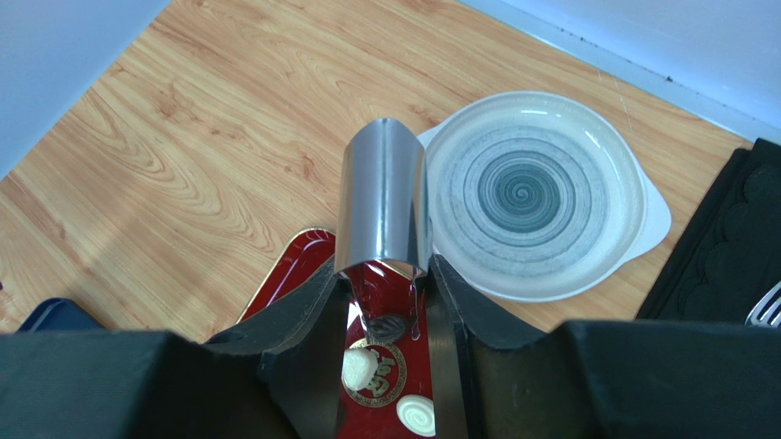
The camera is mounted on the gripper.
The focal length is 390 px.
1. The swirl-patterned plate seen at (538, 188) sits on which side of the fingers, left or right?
Right.
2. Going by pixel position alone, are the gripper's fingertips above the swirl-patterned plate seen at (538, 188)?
No.
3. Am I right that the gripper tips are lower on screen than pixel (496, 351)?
No.
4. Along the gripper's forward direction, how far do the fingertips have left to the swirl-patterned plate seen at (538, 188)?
157 mm.
